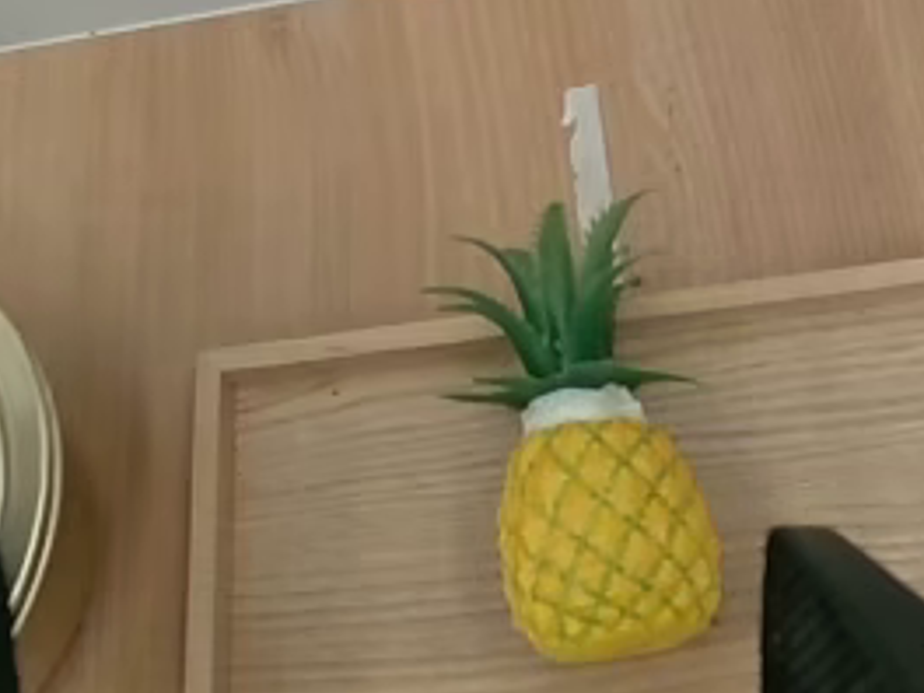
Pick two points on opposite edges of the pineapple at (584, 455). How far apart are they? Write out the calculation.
True size ≈ 11.3 cm
Edge pixels: (534, 249), (633, 653)
Size in pixels = √((633 − 534)² + (653 − 249)²) = 416 px
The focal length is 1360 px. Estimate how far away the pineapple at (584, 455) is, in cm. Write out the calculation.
Distance = focal length × true size / size in pixels = 1360 × 11.3 / 416 = 36.9 cm
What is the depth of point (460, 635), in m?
0.394
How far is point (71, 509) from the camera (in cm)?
39.4
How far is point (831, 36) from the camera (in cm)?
47.2
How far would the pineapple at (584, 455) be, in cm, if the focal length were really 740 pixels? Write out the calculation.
Distance = focal length × true size / size in pixels = 740 × 11.3 / 416 = 20.1 cm
